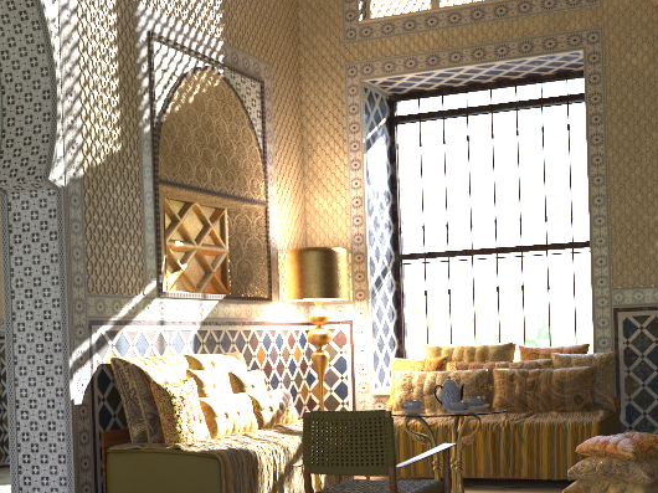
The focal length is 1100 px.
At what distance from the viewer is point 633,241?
12654 millimetres

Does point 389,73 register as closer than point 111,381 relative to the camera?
No

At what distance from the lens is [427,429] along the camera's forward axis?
10.1 meters

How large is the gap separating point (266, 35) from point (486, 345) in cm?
464

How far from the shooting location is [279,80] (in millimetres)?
14024

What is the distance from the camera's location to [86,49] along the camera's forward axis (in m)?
10.4

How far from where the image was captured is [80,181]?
10.1m

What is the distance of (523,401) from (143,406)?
14.7ft

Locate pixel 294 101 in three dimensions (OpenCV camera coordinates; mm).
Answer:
(-434, -1846, 14367)

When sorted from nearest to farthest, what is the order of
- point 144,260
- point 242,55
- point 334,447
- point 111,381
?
1. point 334,447
2. point 111,381
3. point 144,260
4. point 242,55

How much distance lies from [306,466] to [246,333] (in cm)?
567

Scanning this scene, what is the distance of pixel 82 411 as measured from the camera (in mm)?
9833

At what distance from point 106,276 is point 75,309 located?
1.92 feet

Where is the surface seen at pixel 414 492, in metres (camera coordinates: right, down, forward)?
(0.56, 1.61, 7.10)

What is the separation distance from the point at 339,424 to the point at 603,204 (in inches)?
267

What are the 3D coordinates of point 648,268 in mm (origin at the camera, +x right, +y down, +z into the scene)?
(3664, 257, 12552)

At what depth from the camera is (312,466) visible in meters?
7.11

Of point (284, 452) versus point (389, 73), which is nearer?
point (284, 452)

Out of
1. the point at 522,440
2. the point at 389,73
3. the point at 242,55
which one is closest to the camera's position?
the point at 522,440

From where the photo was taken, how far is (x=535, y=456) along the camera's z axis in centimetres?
1160

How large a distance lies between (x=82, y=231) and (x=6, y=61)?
1.64 meters

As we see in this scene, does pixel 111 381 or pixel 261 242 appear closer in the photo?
pixel 111 381

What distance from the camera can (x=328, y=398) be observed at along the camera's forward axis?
14107mm
